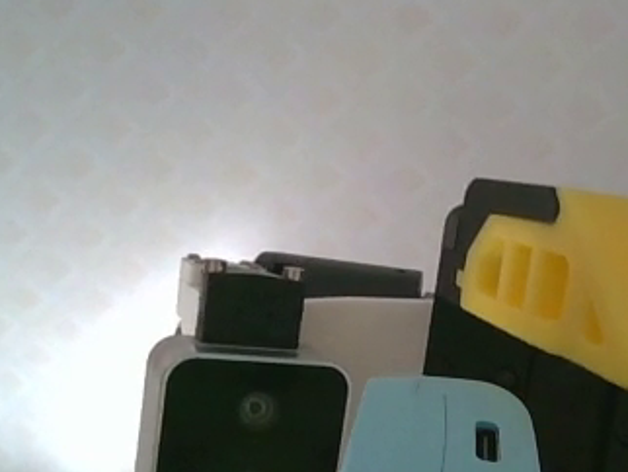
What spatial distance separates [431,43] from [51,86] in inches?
13.41

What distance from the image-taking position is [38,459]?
2.841 ft

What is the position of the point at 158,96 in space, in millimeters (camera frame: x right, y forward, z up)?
(-133, 713, 120)

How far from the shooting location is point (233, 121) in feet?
2.308

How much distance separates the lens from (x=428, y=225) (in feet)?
2.259

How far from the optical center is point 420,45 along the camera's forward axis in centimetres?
64.9

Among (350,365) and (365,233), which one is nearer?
(350,365)

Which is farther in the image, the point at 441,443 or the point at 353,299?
the point at 353,299

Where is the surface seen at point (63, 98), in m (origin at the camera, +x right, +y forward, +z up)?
(-0.219, 0.735, 0.120)

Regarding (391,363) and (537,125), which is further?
(537,125)

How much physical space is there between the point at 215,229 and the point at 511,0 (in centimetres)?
33.1

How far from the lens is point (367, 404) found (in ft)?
0.333

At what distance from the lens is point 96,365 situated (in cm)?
81.1

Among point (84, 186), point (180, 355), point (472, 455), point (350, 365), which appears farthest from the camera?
point (84, 186)

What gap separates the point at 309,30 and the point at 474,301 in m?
0.549

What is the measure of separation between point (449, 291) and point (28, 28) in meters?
0.641

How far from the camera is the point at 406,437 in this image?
0.094 m

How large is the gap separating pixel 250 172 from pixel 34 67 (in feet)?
0.686

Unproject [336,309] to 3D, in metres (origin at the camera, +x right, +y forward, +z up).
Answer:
(0.006, 0.184, -0.018)

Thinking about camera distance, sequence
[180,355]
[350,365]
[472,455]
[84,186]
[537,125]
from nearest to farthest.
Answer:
[472,455] → [180,355] → [350,365] → [537,125] → [84,186]

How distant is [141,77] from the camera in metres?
0.712

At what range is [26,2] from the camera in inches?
28.27

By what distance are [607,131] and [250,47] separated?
1.023ft
